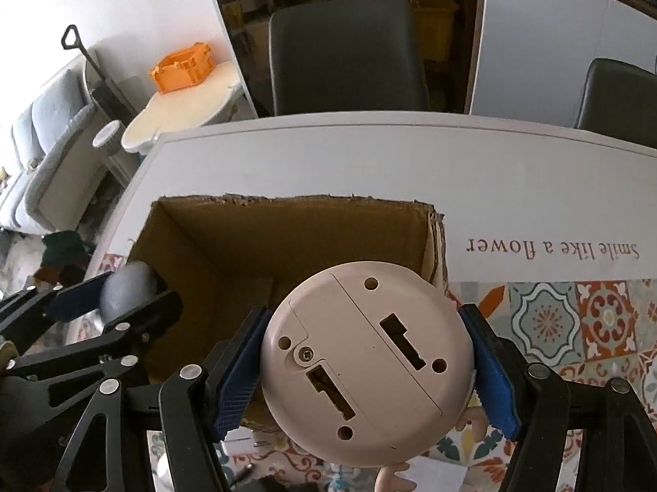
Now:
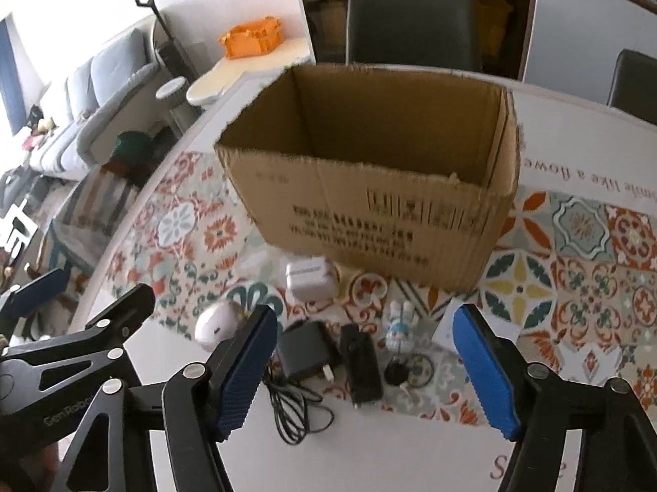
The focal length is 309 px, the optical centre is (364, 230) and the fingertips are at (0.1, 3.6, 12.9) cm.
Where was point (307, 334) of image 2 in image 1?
[253, 490]
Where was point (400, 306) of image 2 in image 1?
[338, 463]
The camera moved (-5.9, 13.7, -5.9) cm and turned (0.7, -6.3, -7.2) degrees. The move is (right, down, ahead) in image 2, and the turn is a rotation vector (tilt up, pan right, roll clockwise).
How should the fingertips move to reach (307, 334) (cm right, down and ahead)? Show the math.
In image 1: (253, 490)
Lens distortion: too large to triangulate
Depth ≈ 25.9 cm
Right of the camera ≈ -5.1 cm
Down from the camera ≈ 9.3 cm
Offset = (right, down, depth) − fingertips = (-5.1, 9.3, 25.9) − (0.1, 3.6, 12.9) = (-5.2, 5.7, 13.0) cm
Would closing now pinch that exact spot? no
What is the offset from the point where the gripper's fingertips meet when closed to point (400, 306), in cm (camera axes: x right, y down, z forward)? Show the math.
In image 1: (338, 463)
Lens distortion: too large to triangulate
Depth ≈ 28.1 cm
Right of the camera ≈ 3.4 cm
Down from the camera ≈ 7.2 cm
Offset = (right, down, depth) − fingertips = (3.4, 7.2, 28.1) − (0.1, 3.6, 12.9) = (3.3, 3.6, 15.2) cm
Would closing now pinch that exact spot? no
